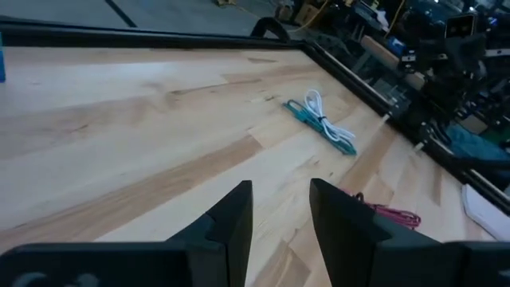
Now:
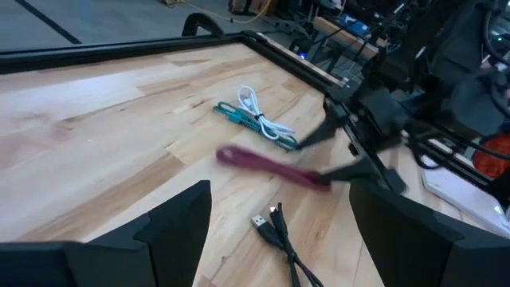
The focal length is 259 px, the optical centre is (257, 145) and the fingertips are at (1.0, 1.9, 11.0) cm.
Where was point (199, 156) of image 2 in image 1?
[273, 143]
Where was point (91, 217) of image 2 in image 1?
[198, 172]
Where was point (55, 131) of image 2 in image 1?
[167, 100]
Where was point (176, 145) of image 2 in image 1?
[255, 130]
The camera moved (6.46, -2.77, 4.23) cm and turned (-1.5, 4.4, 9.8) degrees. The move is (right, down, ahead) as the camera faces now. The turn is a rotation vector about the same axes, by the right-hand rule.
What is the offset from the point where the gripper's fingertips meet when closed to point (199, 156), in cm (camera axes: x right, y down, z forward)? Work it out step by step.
In image 1: (273, 143)
Lens distortion: small
With the camera's turn undone = (273, 143) rotated by (1.5, -4.4, -9.8) degrees = (252, 135)
Parallax in x = 252 - 199 = 53 px
Pixels from centre = 252 - 257 = -5 px
Depth = (focal length * move right - pixels from centre * move ahead) / parallax = (259 * 6.46 - (-5) * 4.23) / 53 = (1673.14 - (-21.15)) / 53 = 1694.29 / 53 = 32.0 cm
Right of the camera = (x - centre x) * depth / focal length = (199 - 257) * 32.0 / 259 = -7.2 cm
Down from the camera = (y - centre y) * depth / focal length = (156 - 145) * 32.0 / 259 = 1.4 cm
Offset = (right, down, depth) - fingertips = (-7.2, 1.4, 32.0) - (1.0, 1.9, 11.0) = (-8.2, -0.5, 21.0) cm
If I closed now, would that point be between the fingertips? no
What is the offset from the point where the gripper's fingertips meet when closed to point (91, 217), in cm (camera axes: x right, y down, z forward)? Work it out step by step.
In image 1: (198, 172)
Lens distortion: small
With the camera's turn undone = (198, 172) rotated by (1.5, -4.4, -9.8) degrees = (182, 177)
Parallax in x = 182 - 91 = 91 px
Pixels from centre = 182 - 257 = -75 px
Depth = (focal length * move right - pixels from centre * move ahead) / parallax = (259 * 6.46 - (-75) * 4.23) / 91 = (1673.14 - (-317.25)) / 91 = 1990.39 / 91 = 21.9 cm
Right of the camera ≈ -14.2 cm
Down from the camera ≈ 6.1 cm
Offset = (right, down, depth) - fingertips = (-14.2, 6.1, 21.9) - (1.0, 1.9, 11.0) = (-15.2, 4.2, 10.9) cm
If I closed now, would that point be between the fingertips? no
